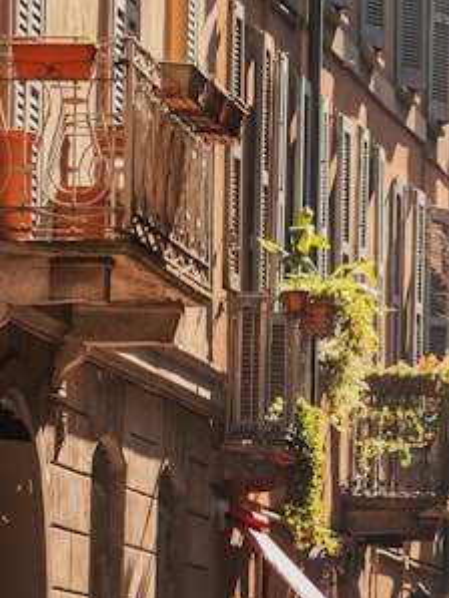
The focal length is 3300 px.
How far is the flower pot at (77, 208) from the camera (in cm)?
1643.8
